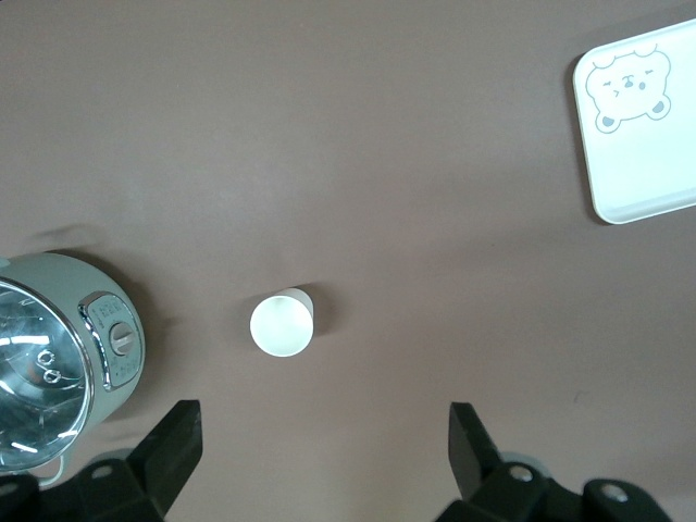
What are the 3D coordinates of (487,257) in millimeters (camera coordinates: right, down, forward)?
(184, -11, 569)

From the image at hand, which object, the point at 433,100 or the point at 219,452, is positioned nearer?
the point at 433,100

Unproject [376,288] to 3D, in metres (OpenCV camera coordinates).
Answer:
(0.035, 0.032, 0.581)

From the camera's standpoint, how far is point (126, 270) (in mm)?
586

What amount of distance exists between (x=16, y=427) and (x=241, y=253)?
13.71 inches

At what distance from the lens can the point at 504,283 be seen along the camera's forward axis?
575 mm

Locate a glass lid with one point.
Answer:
(54, 358)

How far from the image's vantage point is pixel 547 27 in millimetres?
514

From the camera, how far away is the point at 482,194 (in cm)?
55.3

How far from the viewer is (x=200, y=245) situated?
0.577 m

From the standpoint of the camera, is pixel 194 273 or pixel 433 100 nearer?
pixel 433 100

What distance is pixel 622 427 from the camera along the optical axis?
61.0 centimetres

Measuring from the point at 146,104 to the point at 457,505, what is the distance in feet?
1.967

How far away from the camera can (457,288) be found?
1.897 feet

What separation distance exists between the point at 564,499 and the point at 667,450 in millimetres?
692

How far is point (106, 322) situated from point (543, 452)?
0.628 m

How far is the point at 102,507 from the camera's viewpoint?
0.289ft

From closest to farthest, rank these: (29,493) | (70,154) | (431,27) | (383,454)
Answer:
(29,493) → (431,27) → (70,154) → (383,454)
